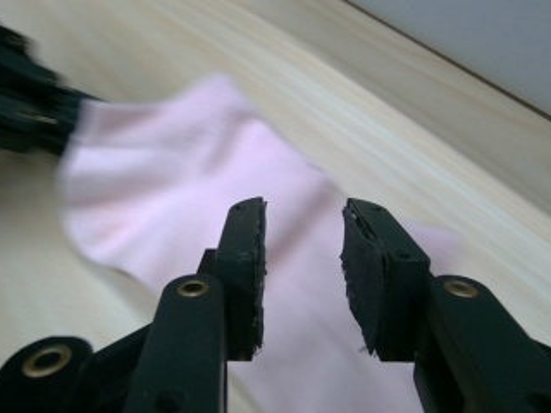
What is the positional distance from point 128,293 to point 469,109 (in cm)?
17.8

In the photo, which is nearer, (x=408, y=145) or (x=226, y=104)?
(x=408, y=145)

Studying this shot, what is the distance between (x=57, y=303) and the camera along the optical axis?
15.9 centimetres

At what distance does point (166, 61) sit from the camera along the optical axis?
21.6 centimetres

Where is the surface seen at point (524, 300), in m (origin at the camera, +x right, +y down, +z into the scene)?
(0.094, 0.035, 0.141)

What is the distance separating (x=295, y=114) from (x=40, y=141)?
11.5 centimetres

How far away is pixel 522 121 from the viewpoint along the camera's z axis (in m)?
0.17

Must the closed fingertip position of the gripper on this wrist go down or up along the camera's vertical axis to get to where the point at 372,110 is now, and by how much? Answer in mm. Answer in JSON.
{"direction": "up", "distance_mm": 54}

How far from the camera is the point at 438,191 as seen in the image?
16.3 cm

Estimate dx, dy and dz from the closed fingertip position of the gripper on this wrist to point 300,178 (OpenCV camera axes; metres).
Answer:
(0.004, -0.020, 0.061)

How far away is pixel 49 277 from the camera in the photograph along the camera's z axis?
0.16 meters

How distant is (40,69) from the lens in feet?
0.52

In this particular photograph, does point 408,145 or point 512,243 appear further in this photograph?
point 408,145

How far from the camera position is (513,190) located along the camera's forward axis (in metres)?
0.16

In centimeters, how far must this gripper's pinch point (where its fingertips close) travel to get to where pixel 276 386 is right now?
6.5

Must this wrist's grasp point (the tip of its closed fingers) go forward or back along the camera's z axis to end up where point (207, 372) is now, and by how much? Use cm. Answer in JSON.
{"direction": "back", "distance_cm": 6.6}

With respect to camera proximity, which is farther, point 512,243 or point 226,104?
point 226,104

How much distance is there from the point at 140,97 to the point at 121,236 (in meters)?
0.08

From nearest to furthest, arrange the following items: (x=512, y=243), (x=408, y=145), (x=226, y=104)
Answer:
(x=512, y=243) → (x=408, y=145) → (x=226, y=104)

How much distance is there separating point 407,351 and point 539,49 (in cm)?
14.5

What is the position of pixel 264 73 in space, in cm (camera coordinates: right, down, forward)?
(-0.6, -7.3, 20.3)

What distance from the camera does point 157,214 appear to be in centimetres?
17.3

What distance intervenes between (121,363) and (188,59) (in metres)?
0.19

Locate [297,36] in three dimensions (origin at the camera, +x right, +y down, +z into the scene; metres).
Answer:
(0.012, -0.096, 0.212)

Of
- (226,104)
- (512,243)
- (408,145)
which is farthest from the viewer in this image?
(226,104)

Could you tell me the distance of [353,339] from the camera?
0.14 metres
